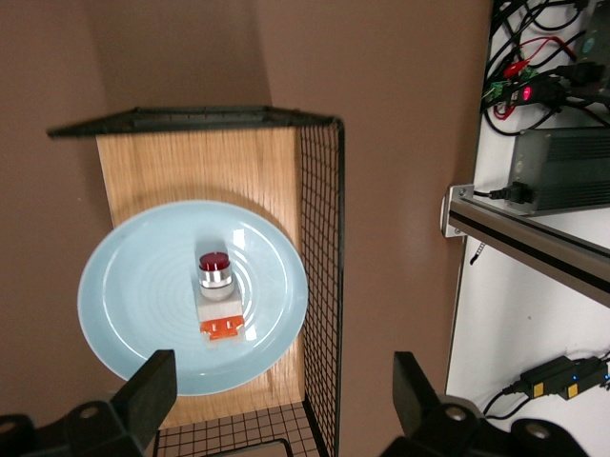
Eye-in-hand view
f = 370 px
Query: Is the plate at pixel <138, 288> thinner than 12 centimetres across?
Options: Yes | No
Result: No
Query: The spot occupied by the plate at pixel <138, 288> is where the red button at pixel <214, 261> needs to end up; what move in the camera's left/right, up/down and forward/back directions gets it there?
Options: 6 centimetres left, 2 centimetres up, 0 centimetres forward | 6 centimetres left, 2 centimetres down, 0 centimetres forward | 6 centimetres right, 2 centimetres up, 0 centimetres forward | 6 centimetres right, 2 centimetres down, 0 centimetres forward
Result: 6 centimetres left, 2 centimetres down, 0 centimetres forward
